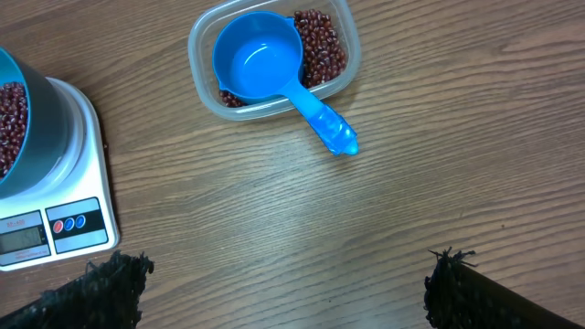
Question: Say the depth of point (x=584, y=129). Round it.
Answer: Around 31 centimetres.

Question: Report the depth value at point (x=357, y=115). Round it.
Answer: Its depth is about 34 centimetres.

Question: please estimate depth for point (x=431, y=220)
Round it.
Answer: 32 centimetres from the camera.

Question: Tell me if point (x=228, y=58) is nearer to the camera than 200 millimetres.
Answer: nope

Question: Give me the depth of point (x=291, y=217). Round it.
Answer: Estimated at 33 centimetres.

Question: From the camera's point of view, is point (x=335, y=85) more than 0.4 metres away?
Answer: nope

